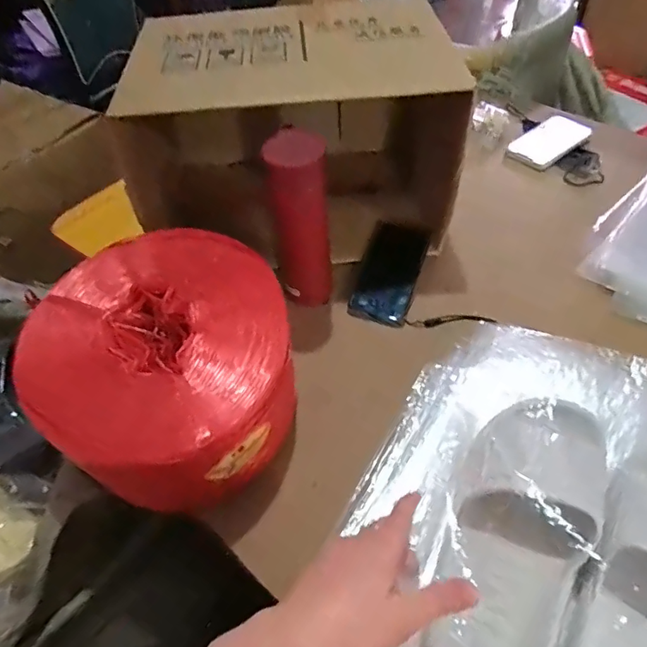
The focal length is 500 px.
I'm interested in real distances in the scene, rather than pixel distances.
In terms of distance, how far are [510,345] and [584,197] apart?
0.41 metres

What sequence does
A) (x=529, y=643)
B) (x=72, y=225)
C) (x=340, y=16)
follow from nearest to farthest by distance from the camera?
(x=529, y=643) < (x=340, y=16) < (x=72, y=225)

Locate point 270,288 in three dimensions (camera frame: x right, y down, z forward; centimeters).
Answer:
(-5.7, -3.7, 53.3)

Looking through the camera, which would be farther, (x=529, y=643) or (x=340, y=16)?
(x=340, y=16)

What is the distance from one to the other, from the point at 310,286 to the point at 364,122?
39.0 cm

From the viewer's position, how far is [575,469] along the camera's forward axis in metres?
0.42

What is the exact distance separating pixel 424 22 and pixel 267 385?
53.1 cm

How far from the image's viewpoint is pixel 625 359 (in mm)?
534

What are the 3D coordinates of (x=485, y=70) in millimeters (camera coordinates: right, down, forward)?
(339, -530, 1050)

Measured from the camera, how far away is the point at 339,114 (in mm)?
850

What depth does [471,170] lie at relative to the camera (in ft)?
2.81

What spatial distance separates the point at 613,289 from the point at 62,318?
2.178 feet

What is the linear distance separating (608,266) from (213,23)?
0.63 metres

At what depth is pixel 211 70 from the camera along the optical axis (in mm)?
604

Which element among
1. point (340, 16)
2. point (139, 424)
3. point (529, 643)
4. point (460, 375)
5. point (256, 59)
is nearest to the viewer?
point (529, 643)

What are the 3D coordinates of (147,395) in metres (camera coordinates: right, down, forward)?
(-0.161, 0.066, 0.459)

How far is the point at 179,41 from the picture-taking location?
662mm

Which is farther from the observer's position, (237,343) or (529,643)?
(237,343)

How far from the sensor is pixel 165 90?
60.6 cm

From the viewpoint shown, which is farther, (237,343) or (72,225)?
(72,225)

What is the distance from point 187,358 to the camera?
1.587ft

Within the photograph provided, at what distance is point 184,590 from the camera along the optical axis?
0.60 metres

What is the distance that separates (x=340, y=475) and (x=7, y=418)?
418mm
